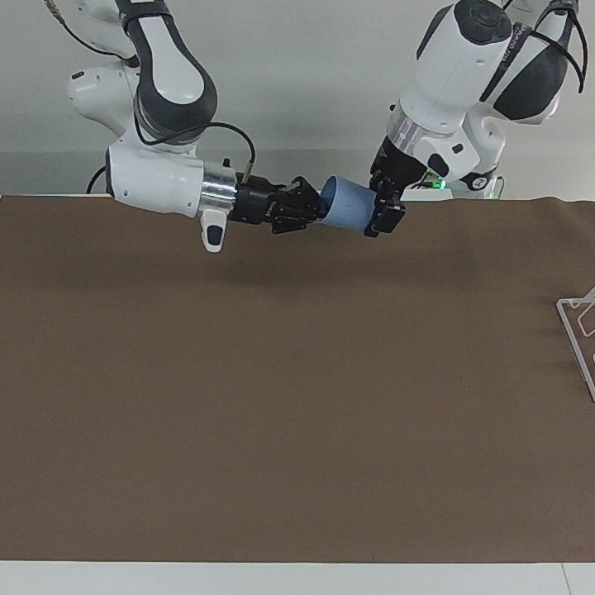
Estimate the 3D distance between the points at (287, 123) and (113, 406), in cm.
122.3
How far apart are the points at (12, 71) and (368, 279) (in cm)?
135.0
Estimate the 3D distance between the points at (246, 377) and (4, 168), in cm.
153.3
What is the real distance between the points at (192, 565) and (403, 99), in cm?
73.3
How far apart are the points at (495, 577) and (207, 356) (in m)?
0.610
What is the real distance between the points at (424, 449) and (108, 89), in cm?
95.8
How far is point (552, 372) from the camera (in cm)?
97.4
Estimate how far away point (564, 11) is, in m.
0.663
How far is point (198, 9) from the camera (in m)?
1.473
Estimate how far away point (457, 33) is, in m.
0.548
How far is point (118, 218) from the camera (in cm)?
119.2
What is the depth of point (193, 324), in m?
1.028
